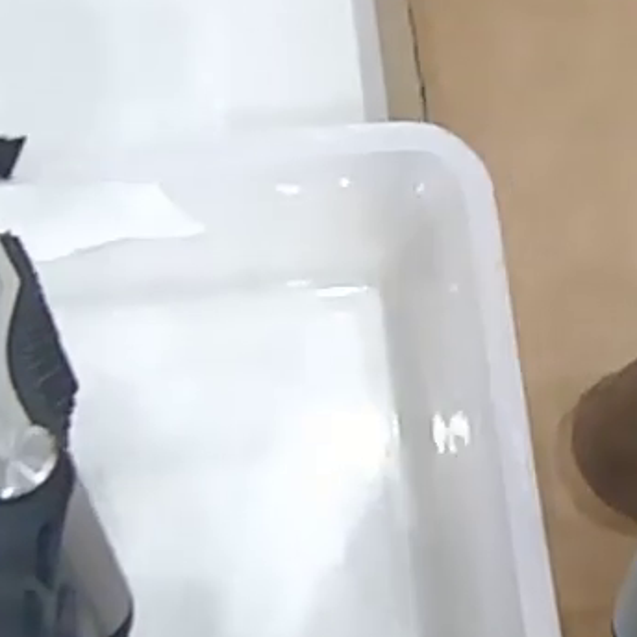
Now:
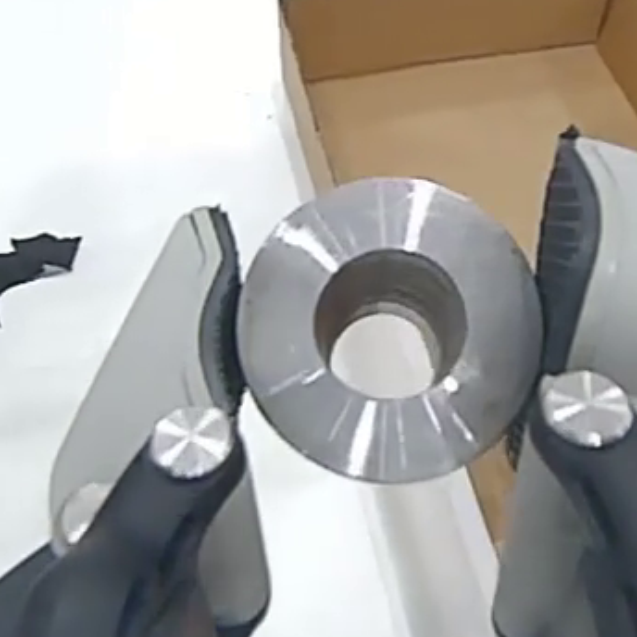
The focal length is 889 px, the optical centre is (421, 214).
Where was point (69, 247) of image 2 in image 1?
[6, 148]
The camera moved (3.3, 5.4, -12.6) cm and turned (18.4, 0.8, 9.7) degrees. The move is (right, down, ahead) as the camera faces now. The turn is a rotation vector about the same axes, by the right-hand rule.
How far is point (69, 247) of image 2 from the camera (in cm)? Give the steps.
In image 1: (6, 148)
Lens distortion: small
Without the rotation = (6, 148) rotated by (-18.4, -0.8, -9.7) degrees = (-7, 514)
Disparity in y = 514 - 247 = 267 px
Pixels from centre = 514 - 214 = 300 px
Depth = (focal length · move down - pixels from centre · move ahead) / disparity = (889 · 5.4 - 300 · (-12.6)) / 267 = (4800.6 - (-3780)) / 267 = 8580.6 / 267 = 32.1 cm
